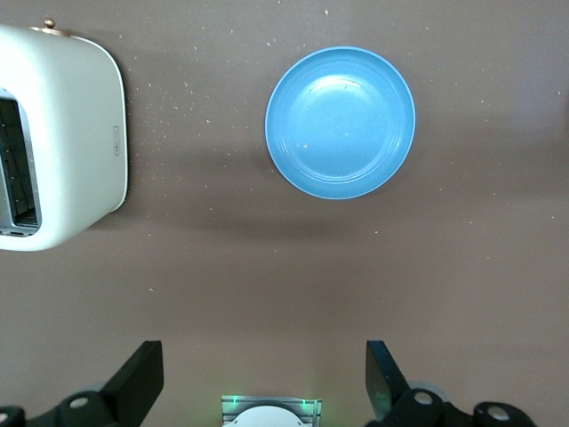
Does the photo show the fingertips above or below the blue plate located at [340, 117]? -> Below.
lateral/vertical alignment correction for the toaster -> 21.5 centimetres left, 9.9 centimetres up.
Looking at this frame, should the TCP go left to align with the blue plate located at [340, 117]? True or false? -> False.
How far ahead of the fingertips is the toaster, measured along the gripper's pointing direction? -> 18.8 centimetres.
